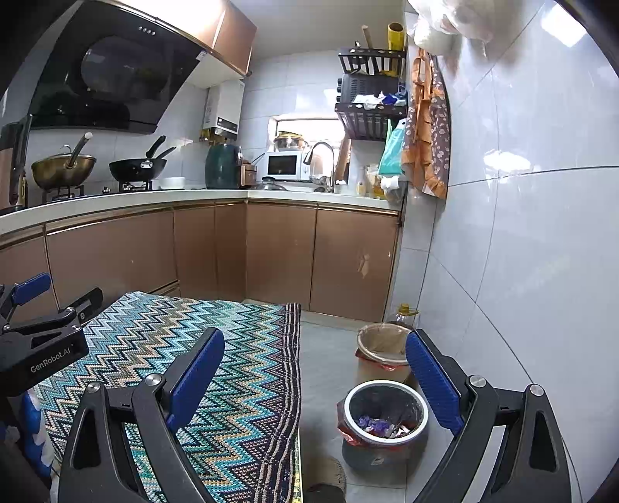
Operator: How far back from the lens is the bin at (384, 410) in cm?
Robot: Around 67.2 cm.
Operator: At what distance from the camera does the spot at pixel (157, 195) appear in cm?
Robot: About 72.2 cm from the camera.
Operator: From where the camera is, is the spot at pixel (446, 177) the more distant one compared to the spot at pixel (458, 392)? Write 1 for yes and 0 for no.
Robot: 1
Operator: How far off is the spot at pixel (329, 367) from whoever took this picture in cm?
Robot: Estimated at 109.5 cm.
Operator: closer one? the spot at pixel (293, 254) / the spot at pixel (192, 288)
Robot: The spot at pixel (192, 288) is nearer the lens.
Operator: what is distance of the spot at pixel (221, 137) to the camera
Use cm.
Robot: I'd say 164.3 cm.
